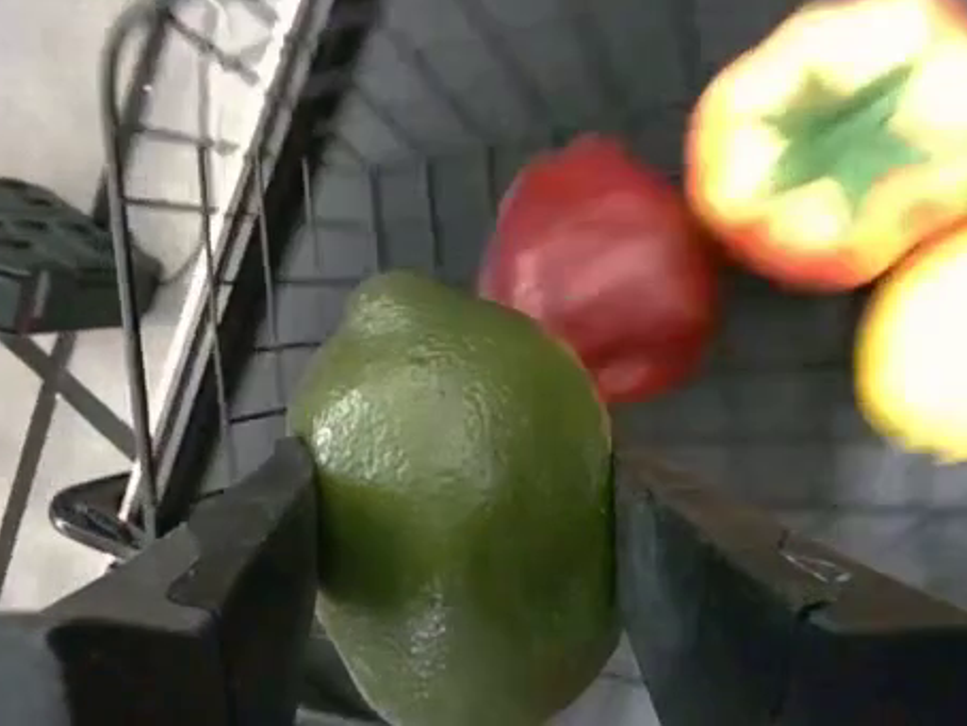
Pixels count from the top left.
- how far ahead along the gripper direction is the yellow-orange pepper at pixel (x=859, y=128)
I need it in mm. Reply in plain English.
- The approach-axis offset between the TCP and the yellow-orange pepper at pixel (x=859, y=128) is 88 millimetres.
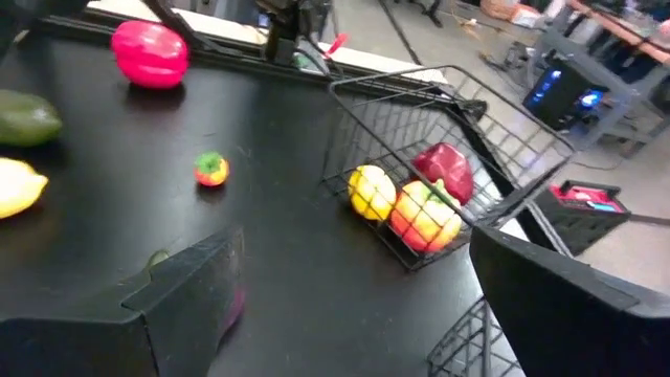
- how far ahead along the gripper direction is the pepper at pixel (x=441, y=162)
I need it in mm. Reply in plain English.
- The approach-axis offset between the TCP and the pepper at pixel (x=441, y=162) is 317 millimetres.
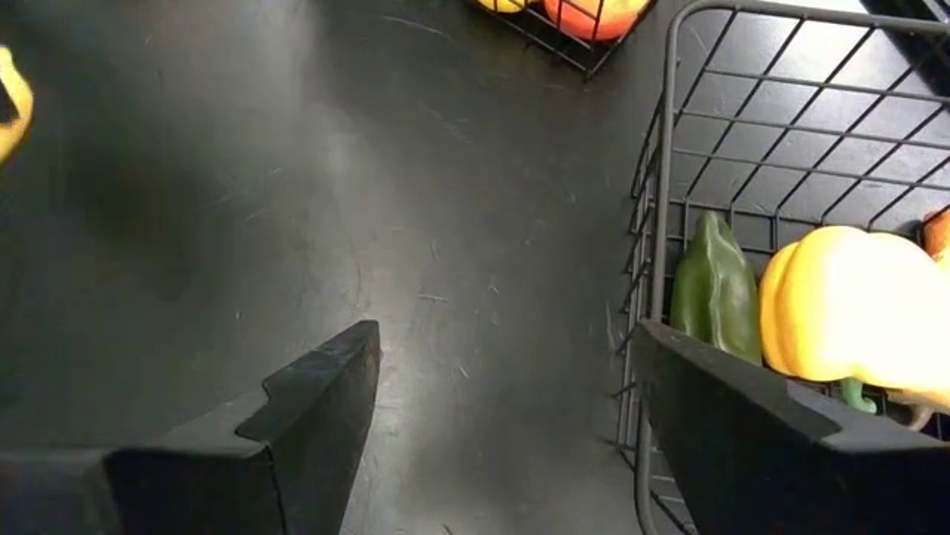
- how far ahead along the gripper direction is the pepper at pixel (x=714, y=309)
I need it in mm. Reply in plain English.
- The approach-axis offset between the TCP and the pepper at pixel (x=714, y=309) is 134 millimetres.
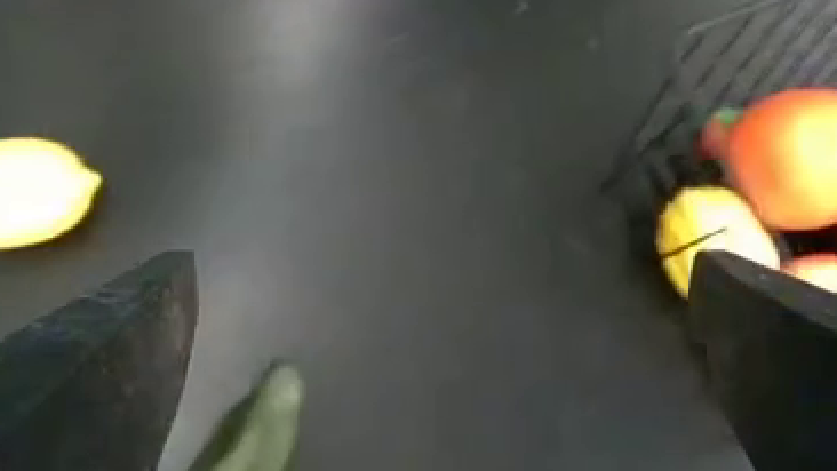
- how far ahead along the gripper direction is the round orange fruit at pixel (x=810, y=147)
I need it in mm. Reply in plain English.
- The approach-axis offset between the TCP and the round orange fruit at pixel (x=810, y=147) is 248 millimetres.
